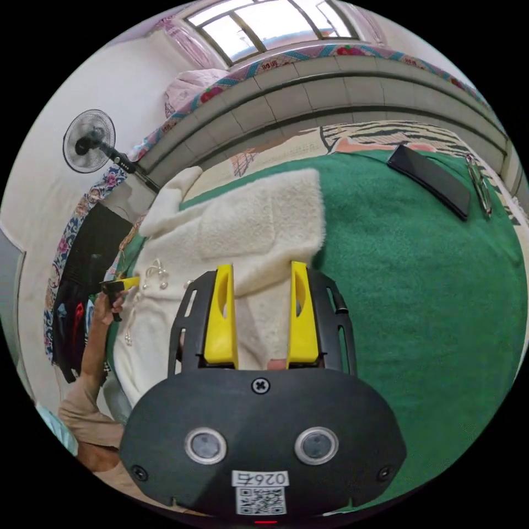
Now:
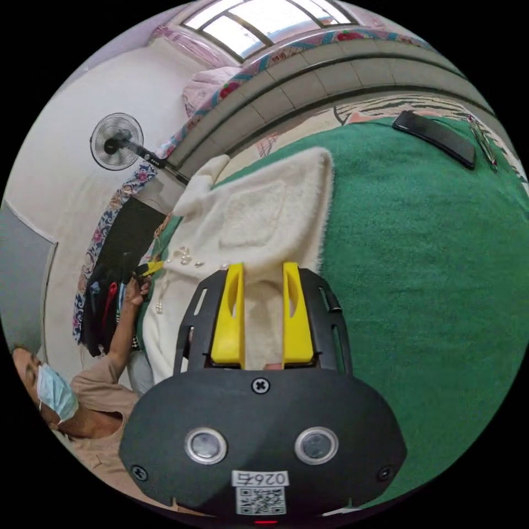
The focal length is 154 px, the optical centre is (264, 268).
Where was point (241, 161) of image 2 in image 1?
[214, 177]
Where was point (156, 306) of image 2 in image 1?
[125, 337]
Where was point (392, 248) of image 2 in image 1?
[374, 317]
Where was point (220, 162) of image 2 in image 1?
[191, 175]
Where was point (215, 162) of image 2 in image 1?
[186, 175]
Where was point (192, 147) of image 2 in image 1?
[164, 152]
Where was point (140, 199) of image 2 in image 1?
[107, 205]
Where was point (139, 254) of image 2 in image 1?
[104, 268]
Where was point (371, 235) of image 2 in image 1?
[354, 301]
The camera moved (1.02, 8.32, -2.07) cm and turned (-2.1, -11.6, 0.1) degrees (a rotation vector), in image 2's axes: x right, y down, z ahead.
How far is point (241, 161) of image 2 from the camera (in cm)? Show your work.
In image 1: (214, 177)
Lens distortion: too large to triangulate
Depth by eye ≈ 59.2 cm
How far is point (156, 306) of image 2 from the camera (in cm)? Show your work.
In image 1: (125, 337)
Lens distortion: too large to triangulate
Depth by eye ≈ 50.8 cm
